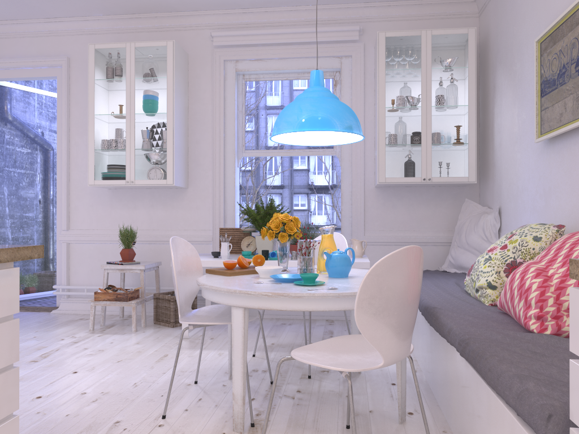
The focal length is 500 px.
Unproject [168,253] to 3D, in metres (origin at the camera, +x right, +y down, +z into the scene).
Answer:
(-1.19, 0.36, 4.91)

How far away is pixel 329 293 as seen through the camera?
2.06 metres

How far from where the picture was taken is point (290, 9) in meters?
4.72

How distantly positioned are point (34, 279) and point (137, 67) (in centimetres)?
288

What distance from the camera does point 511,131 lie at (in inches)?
145

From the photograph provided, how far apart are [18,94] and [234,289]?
4758 mm

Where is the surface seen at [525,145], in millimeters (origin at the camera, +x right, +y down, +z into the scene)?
(1600, -485, 3398)

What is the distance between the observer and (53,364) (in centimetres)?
321

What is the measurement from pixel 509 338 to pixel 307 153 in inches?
129

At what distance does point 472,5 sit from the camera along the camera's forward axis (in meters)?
4.57

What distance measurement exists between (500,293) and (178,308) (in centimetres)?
164

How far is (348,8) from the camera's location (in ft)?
15.3

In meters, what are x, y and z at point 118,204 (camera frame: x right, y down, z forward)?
(-1.69, -0.12, 4.97)

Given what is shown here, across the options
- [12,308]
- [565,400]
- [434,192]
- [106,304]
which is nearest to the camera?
[565,400]

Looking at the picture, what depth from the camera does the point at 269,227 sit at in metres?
2.90

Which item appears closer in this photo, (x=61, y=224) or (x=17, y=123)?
(x=61, y=224)

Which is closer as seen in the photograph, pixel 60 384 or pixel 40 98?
pixel 60 384

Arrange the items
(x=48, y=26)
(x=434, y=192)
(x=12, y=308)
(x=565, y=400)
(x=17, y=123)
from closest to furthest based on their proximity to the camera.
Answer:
1. (x=565, y=400)
2. (x=12, y=308)
3. (x=434, y=192)
4. (x=48, y=26)
5. (x=17, y=123)

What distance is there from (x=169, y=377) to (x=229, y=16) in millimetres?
3435

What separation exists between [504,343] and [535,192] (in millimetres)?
1746

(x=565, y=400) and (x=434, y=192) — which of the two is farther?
(x=434, y=192)

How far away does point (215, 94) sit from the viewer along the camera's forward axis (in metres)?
4.85

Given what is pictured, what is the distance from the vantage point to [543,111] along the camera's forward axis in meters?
2.93
